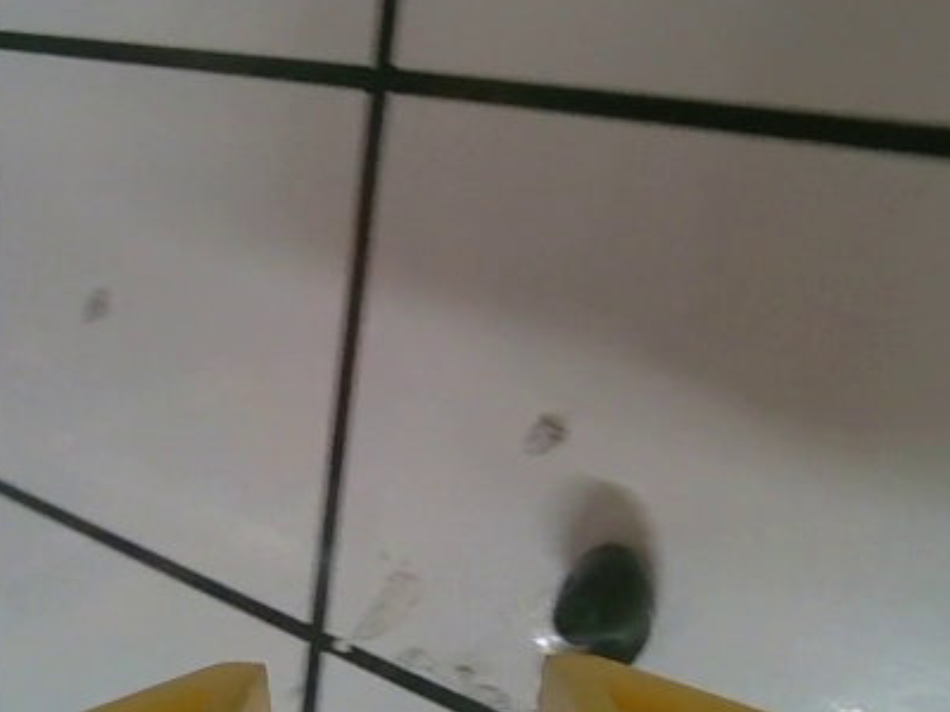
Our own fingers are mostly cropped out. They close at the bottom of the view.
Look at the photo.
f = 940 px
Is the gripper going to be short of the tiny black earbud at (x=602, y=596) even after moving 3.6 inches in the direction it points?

No

